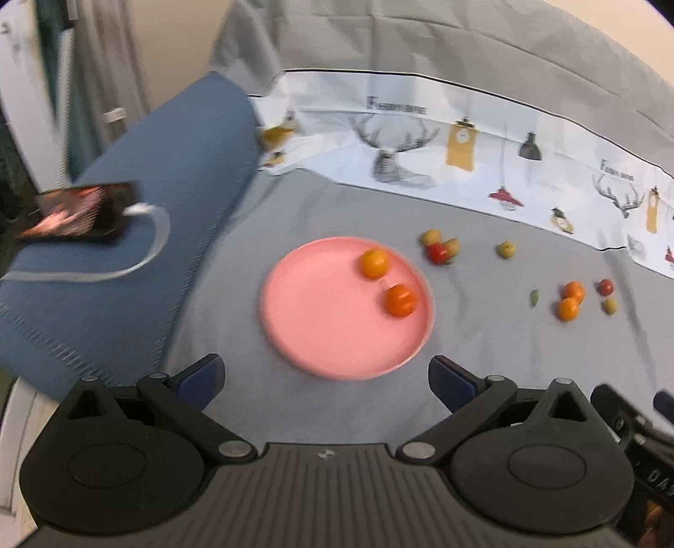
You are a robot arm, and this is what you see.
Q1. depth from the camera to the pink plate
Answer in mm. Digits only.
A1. 354

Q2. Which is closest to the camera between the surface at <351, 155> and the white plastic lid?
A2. no white plastic lid visible

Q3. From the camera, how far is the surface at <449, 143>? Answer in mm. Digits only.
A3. 585

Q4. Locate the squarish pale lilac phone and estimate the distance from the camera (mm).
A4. not in the image

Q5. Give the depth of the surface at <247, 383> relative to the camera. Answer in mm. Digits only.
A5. 317

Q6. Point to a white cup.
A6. no white cup in view

